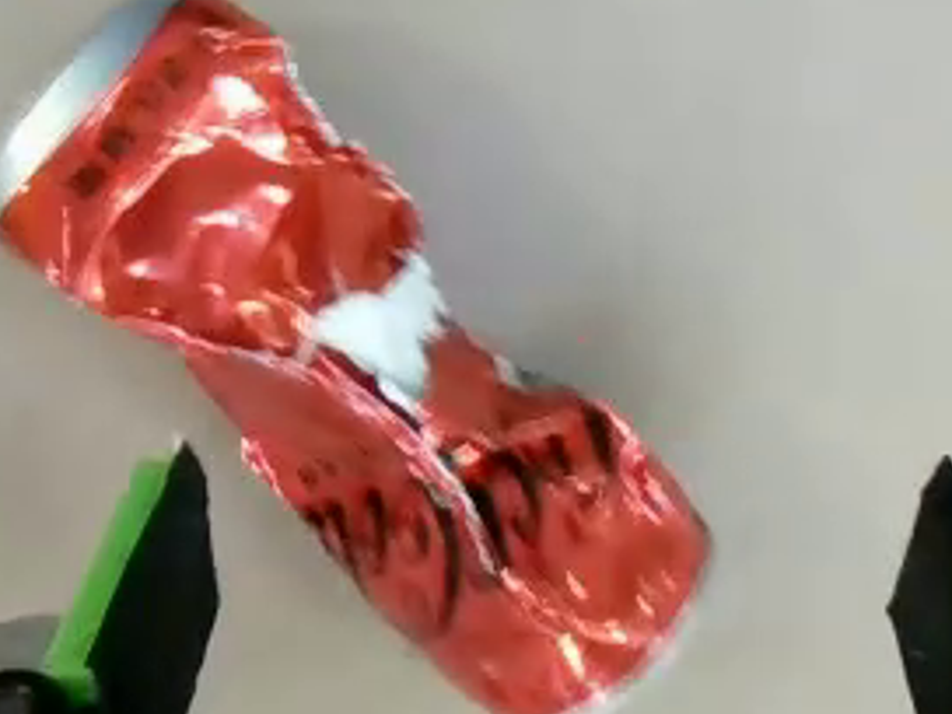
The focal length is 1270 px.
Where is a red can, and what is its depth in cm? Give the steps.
Location: (344, 372)
Endpoints: (67, 68), (659, 650)
Size in the image = √((659 − 67)² + (650 − 68)²) = 830 px
Actual size ≈ 12.6 cm
Distance = focal length × actual size ÷ size in the image = 1270 × 12.6 ÷ 830 = 19.3 cm
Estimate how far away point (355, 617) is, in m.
0.237
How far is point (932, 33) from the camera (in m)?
0.234
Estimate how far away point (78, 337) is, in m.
0.224
